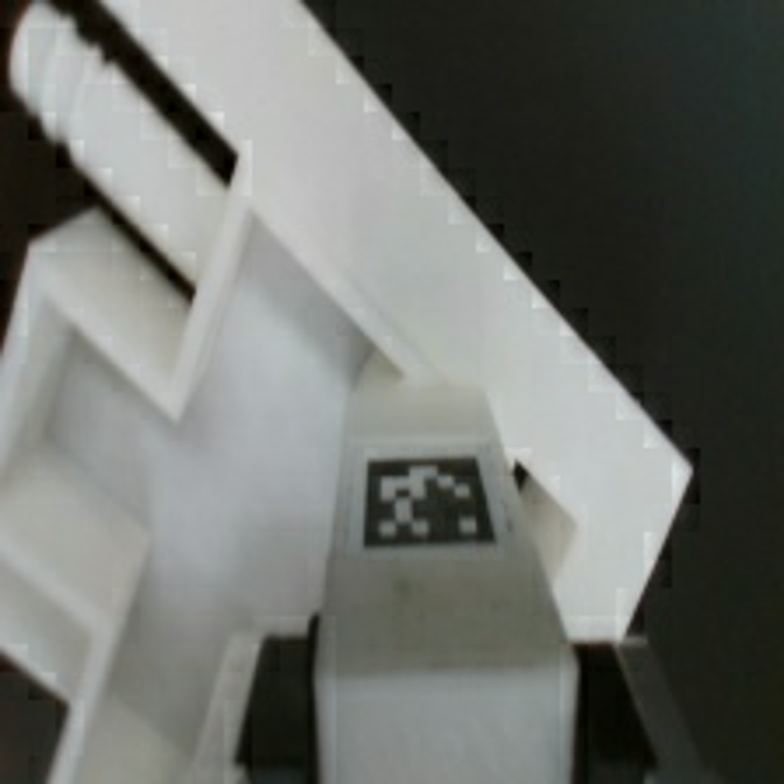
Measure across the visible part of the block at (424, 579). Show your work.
Real size: about 2.8 cm
Opposite edges: (330, 579), (544, 579)
Size in the image = 544 - 330 = 214 px
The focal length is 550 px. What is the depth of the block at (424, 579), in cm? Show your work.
Depth = focal length * real size / size in the image = 550 * 2.8 / 214 = 7.2 cm
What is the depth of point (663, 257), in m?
0.152
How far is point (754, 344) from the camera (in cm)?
15.8
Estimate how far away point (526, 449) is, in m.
0.128
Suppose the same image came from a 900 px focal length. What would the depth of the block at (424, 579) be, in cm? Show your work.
Depth = focal length * real size / size in the image = 900 * 2.8 / 214 = 11.8 cm
